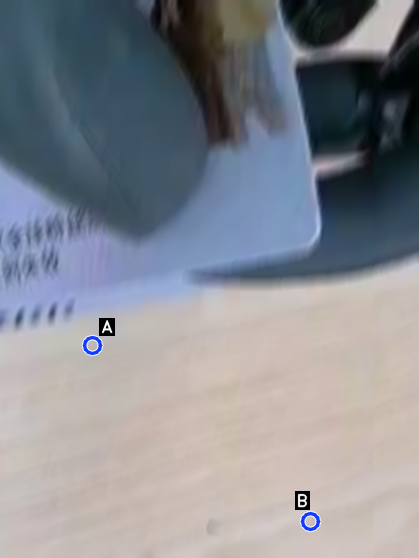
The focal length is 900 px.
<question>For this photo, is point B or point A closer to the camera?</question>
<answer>point A</answer>
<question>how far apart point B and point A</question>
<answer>roughly 0.104 m</answer>
